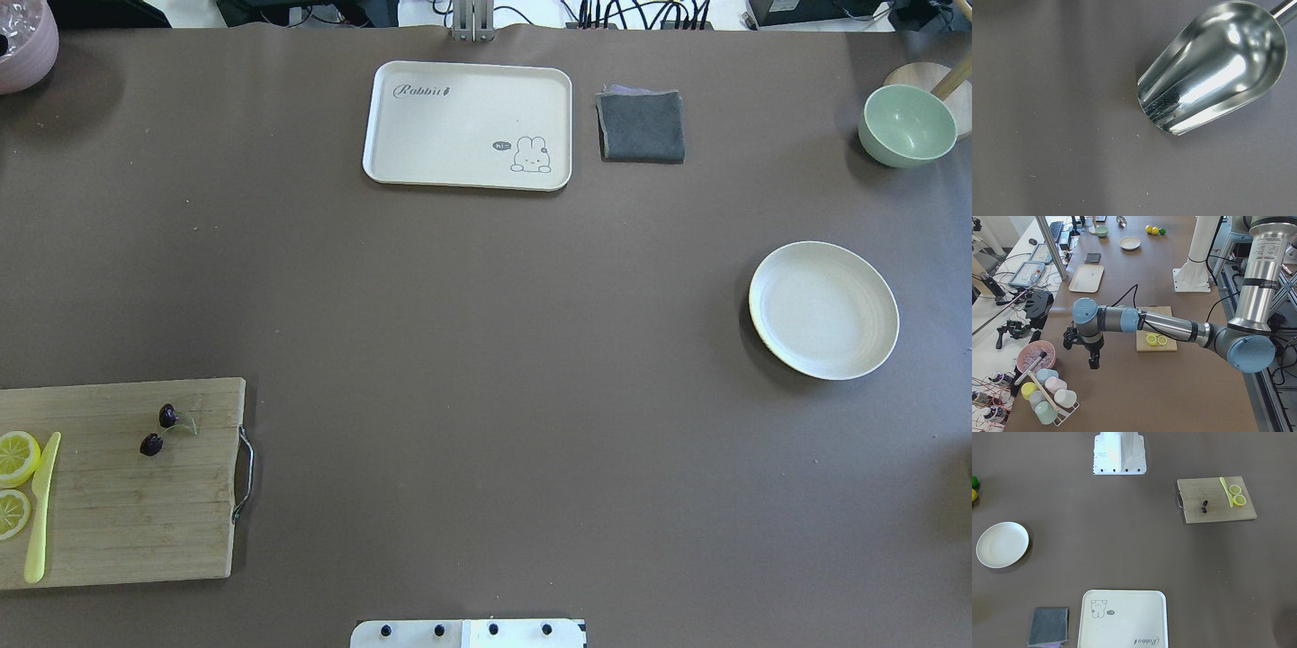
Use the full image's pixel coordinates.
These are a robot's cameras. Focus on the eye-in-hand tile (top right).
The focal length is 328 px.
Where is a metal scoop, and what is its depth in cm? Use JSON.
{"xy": [1213, 64], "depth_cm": 32.2}
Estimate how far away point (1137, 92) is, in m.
0.355
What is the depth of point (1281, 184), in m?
0.344
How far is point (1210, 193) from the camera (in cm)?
35.0
